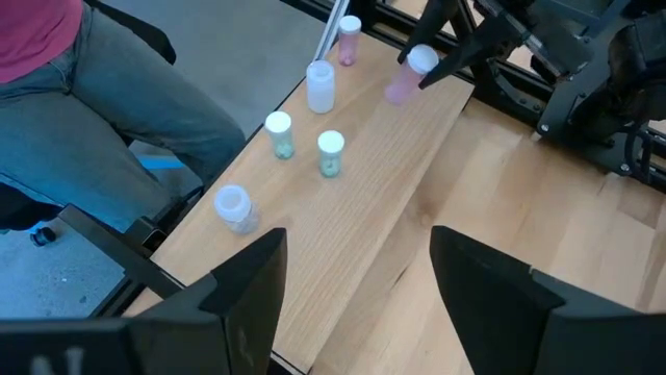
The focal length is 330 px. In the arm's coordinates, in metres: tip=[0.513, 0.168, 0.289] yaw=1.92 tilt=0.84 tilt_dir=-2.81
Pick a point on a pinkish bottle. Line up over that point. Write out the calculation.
Pinkish bottle: at (421, 60)
Where the gripper would land: (342, 326)
Offset right in the picture ~ 0.063 m
Offset up in the picture ~ 0.191 m
Picture right, in the arm's axes = (cos(yaw), sin(yaw)) = (cos(1.92), sin(1.92)) = (-0.342, 0.940)
Picture up, in the arm's axes = (-sin(yaw), cos(yaw)) = (-0.940, -0.342)
Move = offset right * picture right + offset up * picture up = 0.063 * (-0.342, 0.940) + 0.191 * (-0.940, -0.342) = (-0.201, -0.006) m
Goal = tip + move = (0.513, 0.168) + (-0.201, -0.006) = (0.312, 0.162) m
Length of the move = sqrt((-0.201)**2 + (-0.006)**2) = 0.201 m
Lined up before moving (within 0.02 m)? 0.201 >= 0.02, so no
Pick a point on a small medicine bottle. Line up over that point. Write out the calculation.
Small medicine bottle: at (234, 206)
Where the gripper would land: (342, 326)
Offset right in the picture ~ -0.102 m
Offset up in the picture ~ 0.092 m
Picture right, in the arm's axes = (cos(yaw), sin(yaw)) = (cos(1.92), sin(1.92)) = (-0.342, 0.940)
Picture up, in the arm's axes = (-sin(yaw), cos(yaw)) = (-0.940, -0.342)
Move = offset right * picture right + offset up * picture up = -0.102 * (-0.342, 0.940) + 0.092 * (-0.940, -0.342) = (-0.052, -0.127) m
Goal = tip + move = (0.513, 0.168) + (-0.052, -0.127) = (0.461, 0.041) m
Length of the move = sqrt((-0.052)**2 + (-0.127)**2) = 0.137 m
Lined up before moving (within 0.02 m)? 0.137 >= 0.02, so no
